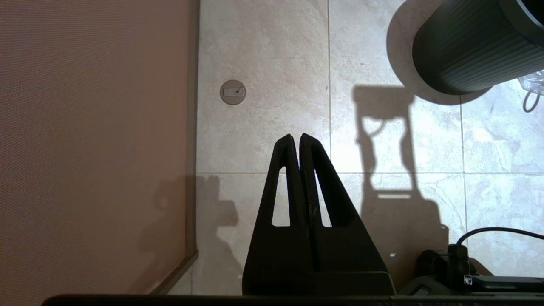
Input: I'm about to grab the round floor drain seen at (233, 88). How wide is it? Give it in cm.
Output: 5.8 cm
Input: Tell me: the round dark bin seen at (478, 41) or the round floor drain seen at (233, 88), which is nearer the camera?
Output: the round dark bin
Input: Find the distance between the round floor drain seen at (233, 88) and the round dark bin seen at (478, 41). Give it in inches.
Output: 18.2 in
